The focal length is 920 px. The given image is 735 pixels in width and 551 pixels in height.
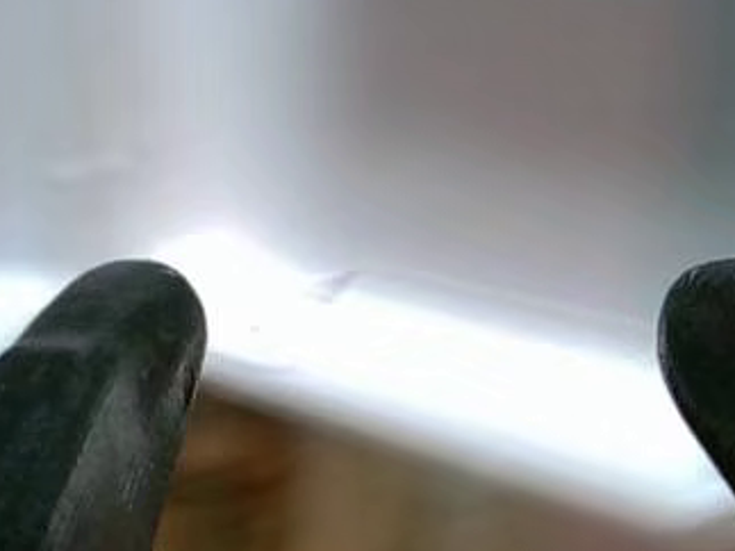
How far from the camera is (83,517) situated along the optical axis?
0.215 ft

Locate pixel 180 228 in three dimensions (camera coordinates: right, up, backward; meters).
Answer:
(-0.088, 0.022, -0.432)

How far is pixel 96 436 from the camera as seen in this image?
68mm

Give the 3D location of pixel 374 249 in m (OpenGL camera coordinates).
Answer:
(0.003, 0.012, -0.406)

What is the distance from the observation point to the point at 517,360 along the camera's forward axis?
1.237 feet

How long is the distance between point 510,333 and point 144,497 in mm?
323

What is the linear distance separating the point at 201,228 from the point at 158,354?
353 mm

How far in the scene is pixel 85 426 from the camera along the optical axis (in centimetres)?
6.7

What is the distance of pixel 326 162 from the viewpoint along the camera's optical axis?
39.3 centimetres

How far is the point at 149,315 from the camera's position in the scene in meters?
0.084

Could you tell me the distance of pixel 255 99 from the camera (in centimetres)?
39.2

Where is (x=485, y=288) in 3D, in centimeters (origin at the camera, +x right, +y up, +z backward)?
(5.1, -0.5, -39.4)

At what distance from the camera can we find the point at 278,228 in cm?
41.8

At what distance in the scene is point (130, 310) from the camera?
0.082 m
